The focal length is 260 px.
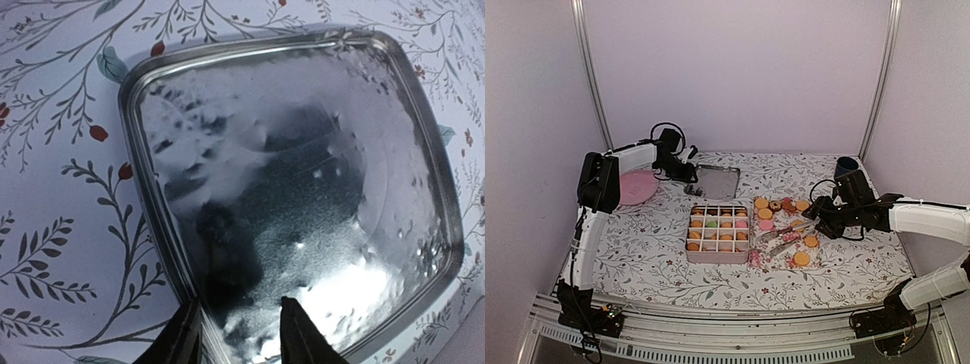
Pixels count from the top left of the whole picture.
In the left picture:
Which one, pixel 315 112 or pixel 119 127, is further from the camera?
pixel 315 112

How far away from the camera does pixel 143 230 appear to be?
10.6cm

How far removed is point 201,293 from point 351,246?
0.080 metres

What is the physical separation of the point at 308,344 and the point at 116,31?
161 mm

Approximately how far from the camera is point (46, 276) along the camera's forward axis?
0.092 m

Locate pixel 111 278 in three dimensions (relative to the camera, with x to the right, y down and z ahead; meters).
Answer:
(-0.058, 0.044, 0.100)

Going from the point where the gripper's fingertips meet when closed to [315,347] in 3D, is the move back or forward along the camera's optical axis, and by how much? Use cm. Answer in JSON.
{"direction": "back", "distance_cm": 3.5}

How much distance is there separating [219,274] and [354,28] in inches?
6.99

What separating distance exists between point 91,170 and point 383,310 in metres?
0.177

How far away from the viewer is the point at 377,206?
0.433 feet

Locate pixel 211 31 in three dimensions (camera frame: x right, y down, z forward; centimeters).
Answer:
(-1.6, -8.0, 12.4)

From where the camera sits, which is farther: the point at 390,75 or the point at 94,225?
the point at 390,75

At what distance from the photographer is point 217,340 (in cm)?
10.6

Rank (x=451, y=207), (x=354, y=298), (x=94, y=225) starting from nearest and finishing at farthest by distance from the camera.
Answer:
1. (x=94, y=225)
2. (x=354, y=298)
3. (x=451, y=207)

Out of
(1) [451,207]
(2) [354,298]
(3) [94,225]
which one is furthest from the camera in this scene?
(1) [451,207]

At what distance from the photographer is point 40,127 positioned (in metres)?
0.099

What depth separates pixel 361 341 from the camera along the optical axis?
0.122 meters

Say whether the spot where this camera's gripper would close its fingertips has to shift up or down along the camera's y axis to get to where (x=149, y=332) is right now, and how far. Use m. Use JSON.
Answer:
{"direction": "down", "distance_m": 0.019}

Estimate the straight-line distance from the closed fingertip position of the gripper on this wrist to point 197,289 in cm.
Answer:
2.4

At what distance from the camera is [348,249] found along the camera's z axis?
4.91 inches

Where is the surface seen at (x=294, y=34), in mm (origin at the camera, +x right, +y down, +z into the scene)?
(33, -86, 135)

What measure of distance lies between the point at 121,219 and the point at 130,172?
0.021 m

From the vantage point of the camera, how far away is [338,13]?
0.148 meters

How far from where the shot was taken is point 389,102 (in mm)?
146

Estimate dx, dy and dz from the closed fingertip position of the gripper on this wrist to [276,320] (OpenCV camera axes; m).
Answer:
(0.017, 0.018, 0.019)

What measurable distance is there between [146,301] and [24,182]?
0.082 m
